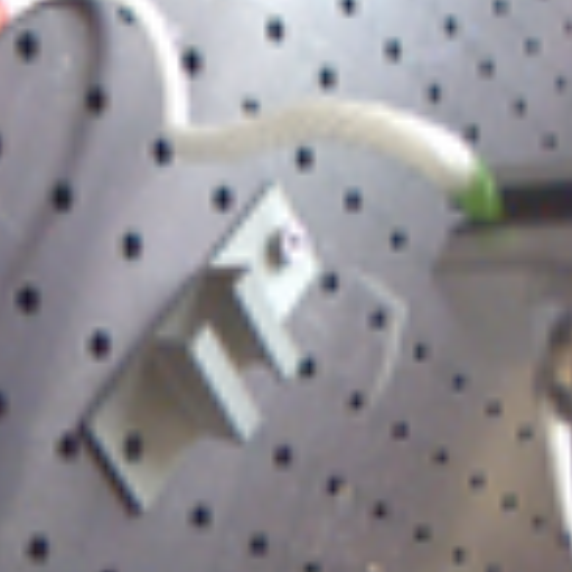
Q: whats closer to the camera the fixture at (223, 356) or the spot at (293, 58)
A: the fixture at (223, 356)
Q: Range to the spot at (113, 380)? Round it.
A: 25 cm
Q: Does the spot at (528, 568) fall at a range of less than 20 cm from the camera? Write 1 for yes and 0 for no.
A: 0
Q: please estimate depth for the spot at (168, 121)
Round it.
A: 24 cm
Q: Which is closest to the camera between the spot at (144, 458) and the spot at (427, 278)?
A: the spot at (144, 458)
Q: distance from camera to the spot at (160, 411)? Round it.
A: 26 cm
